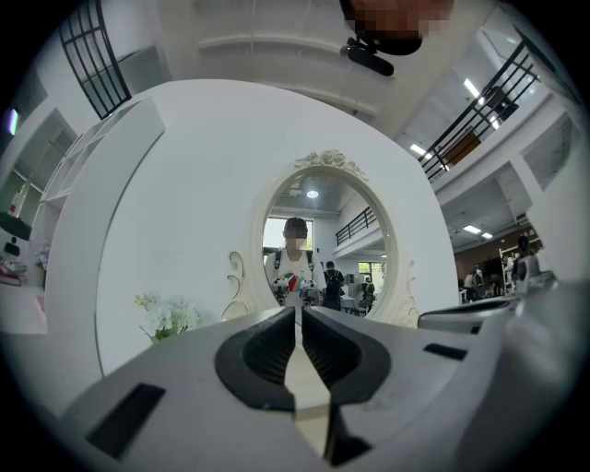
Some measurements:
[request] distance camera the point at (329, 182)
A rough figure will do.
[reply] 53 centimeters.
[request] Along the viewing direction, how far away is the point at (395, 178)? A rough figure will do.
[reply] 62 centimeters.
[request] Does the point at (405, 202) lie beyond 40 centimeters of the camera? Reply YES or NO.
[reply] YES.
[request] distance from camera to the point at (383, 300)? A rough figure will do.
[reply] 39 centimeters.
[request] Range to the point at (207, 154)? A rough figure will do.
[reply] 48 centimeters.
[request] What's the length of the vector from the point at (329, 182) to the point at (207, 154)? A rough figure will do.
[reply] 53 centimeters.
